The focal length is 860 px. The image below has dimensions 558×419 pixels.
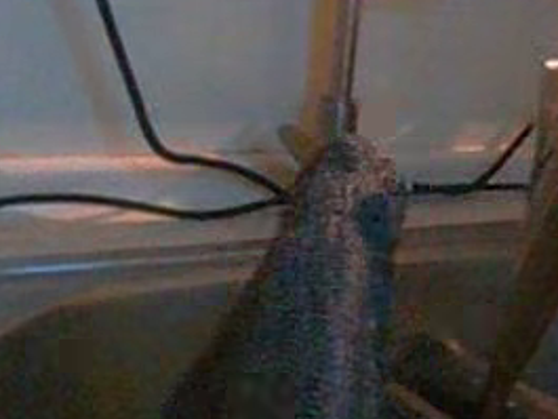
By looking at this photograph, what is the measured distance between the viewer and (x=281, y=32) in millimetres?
574

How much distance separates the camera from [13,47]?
525 mm

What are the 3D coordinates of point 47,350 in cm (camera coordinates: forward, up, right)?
(45.9, -7.0, -11.2)

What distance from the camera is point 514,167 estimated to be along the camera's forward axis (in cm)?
67.5

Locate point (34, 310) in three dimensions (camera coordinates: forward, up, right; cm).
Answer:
(45.8, -5.0, -11.9)

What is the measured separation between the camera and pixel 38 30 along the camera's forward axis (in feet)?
1.725

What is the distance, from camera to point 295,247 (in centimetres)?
7.7

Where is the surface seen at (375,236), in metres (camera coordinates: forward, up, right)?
(0.081, -0.003, 0.009)

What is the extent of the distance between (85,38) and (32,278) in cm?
15.0

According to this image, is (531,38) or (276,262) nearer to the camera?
(276,262)

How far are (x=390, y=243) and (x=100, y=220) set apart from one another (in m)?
0.485

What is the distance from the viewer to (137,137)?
568mm

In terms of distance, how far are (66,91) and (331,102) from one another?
161 millimetres

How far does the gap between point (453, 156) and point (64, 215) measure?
0.950 feet

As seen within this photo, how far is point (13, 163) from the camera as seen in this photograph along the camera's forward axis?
54.6 cm

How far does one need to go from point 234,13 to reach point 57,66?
11.2 cm

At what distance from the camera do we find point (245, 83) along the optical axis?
1.889 feet

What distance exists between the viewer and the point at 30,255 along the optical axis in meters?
0.510

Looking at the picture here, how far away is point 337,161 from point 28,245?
17.88 inches
